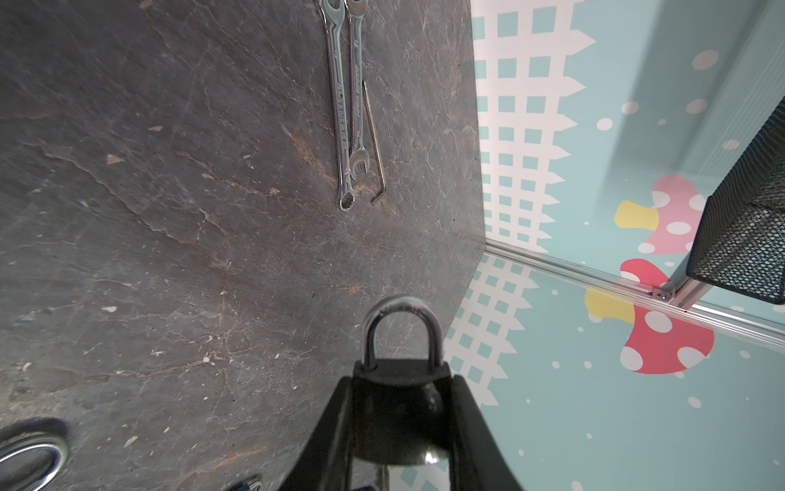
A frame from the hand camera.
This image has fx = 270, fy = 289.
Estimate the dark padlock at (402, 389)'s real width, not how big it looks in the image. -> ~3.1 cm
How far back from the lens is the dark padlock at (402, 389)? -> ~8.4 cm
